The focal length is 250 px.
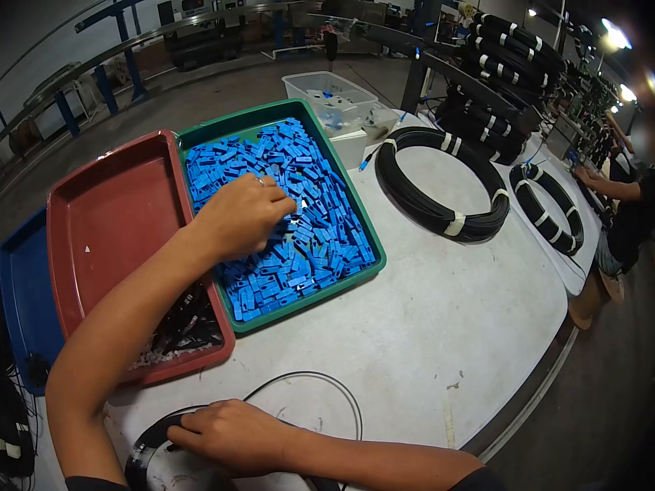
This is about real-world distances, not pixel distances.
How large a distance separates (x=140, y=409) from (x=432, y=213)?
0.558 meters

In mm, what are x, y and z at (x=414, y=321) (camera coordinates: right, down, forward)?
(131, 110, 344)

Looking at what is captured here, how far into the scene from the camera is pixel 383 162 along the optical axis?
476 mm

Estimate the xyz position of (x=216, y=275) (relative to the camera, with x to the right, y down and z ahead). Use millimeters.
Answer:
(-142, 38, 301)

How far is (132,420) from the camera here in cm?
20.8

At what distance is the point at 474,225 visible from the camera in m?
0.399

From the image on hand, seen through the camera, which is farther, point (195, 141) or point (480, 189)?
point (480, 189)

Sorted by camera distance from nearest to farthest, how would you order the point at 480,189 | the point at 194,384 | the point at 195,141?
the point at 194,384, the point at 195,141, the point at 480,189

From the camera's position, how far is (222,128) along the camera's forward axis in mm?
362

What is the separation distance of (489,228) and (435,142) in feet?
0.887

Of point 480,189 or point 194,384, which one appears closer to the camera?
point 194,384

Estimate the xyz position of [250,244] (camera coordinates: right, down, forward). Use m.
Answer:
(-0.081, -0.002, 0.257)

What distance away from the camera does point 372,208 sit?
0.456 meters

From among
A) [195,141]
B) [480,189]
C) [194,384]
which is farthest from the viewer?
[480,189]

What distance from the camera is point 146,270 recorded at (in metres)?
0.188

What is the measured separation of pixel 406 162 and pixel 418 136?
75 mm

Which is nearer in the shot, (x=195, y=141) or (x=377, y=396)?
(x=377, y=396)

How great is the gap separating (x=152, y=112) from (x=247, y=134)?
8.067 feet

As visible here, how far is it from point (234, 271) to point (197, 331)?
0.100 meters

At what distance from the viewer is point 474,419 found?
9.95 inches

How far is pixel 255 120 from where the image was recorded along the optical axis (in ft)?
1.217

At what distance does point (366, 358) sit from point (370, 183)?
326 millimetres

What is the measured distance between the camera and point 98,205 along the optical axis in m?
0.279
